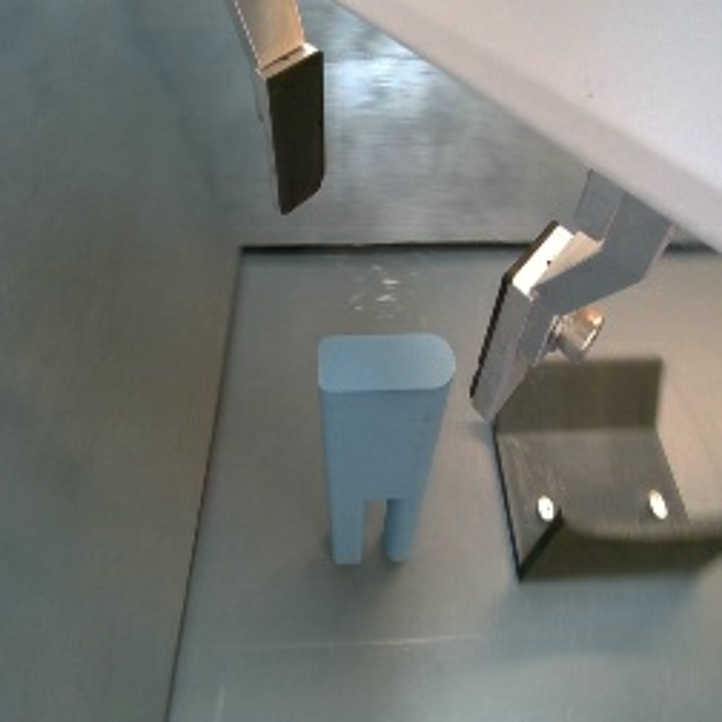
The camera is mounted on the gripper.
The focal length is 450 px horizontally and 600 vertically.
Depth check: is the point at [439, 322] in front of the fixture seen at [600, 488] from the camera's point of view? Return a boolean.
false

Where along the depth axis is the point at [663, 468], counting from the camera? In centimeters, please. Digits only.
31.3

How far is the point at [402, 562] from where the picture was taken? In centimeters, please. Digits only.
28.8

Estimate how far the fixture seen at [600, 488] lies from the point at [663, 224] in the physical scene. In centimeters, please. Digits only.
26.5

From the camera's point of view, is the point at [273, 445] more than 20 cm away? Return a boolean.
true

